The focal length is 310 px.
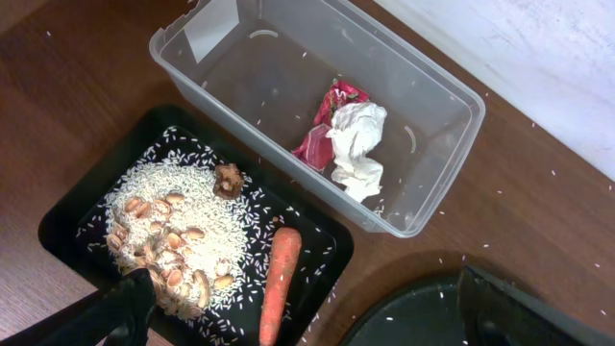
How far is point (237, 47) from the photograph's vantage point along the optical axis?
0.422 metres

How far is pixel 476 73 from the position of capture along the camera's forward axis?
47.2cm

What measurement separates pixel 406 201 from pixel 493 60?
25.6cm

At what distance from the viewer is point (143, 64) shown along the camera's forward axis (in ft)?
1.304

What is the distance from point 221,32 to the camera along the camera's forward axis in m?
0.385

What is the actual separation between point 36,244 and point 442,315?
45.8cm

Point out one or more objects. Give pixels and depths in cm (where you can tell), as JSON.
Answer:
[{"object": "rice grains", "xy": [184, 221], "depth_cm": 34.7}, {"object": "carrot", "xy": [280, 283], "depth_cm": 32.6}, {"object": "shallow black tray", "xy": [78, 216], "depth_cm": 33.3}, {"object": "clear tub", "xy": [241, 87]}, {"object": "red-and-white wrapper", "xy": [327, 126], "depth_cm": 39.2}, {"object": "crumpled napkin", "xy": [357, 144], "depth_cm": 38.6}]

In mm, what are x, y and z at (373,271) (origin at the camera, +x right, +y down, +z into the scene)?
(77, 117, 373)

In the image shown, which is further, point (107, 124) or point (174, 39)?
point (107, 124)

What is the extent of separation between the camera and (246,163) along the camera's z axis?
36.7 centimetres

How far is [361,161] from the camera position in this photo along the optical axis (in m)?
0.386

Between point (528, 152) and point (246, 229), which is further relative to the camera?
point (528, 152)

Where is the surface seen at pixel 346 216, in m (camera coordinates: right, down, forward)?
(0.046, 0.052, 0.378)

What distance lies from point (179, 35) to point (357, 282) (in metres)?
0.337

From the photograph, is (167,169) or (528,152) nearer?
(167,169)

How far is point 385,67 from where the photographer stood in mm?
379

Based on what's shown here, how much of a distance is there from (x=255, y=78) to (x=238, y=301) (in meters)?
0.276

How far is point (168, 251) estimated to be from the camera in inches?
13.16
